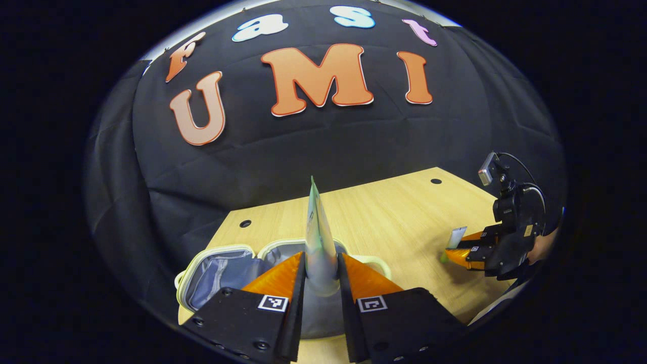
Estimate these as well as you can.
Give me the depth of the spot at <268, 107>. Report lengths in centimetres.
Depth: 48.0 cm.

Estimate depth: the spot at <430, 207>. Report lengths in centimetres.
Maybe 49.1 cm.

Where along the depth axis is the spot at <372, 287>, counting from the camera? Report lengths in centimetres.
8.1 cm, roughly.

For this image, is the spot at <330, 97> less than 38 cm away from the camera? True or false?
false

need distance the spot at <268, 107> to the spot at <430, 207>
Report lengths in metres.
It's about 0.704 m.

